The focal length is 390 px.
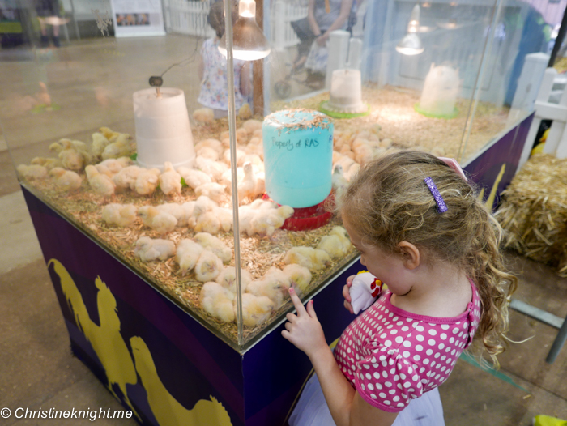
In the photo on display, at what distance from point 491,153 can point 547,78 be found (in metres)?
0.98

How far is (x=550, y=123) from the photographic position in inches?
107

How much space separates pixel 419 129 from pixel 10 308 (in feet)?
7.15

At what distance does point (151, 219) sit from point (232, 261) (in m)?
0.33

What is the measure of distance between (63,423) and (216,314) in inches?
41.0

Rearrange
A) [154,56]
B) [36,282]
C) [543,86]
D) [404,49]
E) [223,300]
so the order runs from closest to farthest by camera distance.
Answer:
[223,300] → [154,56] → [404,49] → [36,282] → [543,86]

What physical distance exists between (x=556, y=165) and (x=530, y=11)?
1010 mm

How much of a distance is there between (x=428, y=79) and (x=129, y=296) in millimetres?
1564

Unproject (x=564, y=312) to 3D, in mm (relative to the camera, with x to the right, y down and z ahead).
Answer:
(1403, 495, 1936)

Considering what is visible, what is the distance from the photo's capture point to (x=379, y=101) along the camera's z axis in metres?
1.82

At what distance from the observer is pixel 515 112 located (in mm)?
2326

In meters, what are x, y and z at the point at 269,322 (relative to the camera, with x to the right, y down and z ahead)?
(-0.03, 0.24, 0.84)

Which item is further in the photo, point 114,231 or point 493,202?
point 493,202

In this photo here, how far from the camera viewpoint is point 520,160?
9.21ft

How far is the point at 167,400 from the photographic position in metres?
1.13

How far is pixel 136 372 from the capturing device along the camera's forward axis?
124cm

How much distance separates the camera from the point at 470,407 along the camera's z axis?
148 cm

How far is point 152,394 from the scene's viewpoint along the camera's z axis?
3.93ft

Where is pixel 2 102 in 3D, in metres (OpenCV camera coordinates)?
(-0.93, -0.37, 1.29)

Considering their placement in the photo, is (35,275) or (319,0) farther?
(35,275)

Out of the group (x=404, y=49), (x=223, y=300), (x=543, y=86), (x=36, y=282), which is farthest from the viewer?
(x=543, y=86)

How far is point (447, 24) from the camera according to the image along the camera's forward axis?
167 cm

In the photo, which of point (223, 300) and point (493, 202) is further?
point (493, 202)
